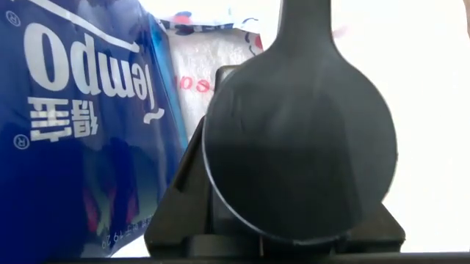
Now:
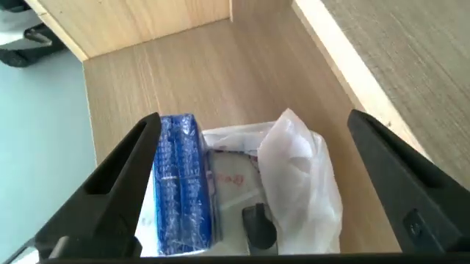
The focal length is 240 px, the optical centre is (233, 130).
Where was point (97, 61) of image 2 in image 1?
out of view
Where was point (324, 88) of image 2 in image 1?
out of view
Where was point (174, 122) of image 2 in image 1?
out of view
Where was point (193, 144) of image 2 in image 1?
out of view
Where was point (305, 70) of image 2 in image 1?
out of view
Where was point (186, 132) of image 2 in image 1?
out of view
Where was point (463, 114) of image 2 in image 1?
out of view
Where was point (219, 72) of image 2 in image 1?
out of view
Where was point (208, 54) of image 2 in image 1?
out of view
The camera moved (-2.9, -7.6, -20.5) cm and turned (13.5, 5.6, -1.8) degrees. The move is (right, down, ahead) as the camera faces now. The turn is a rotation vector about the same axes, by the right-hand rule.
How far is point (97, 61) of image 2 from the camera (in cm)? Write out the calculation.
Match in image 1: out of view, so can't triangulate
Depth by eye ≈ 51.2 cm
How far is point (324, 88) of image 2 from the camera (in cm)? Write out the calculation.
Match in image 1: out of view, so can't triangulate
Depth by eye ≈ 48.0 cm
